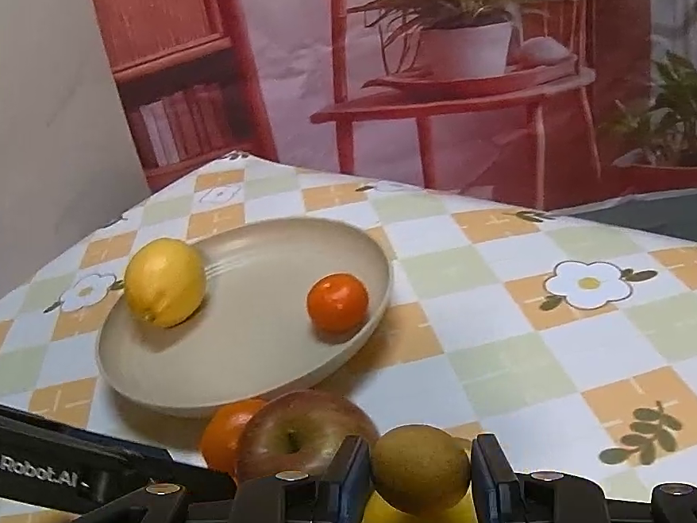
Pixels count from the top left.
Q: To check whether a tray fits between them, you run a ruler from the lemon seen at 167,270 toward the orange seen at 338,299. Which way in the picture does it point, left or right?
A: Right.
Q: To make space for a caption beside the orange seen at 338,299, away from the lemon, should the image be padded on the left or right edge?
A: Right.
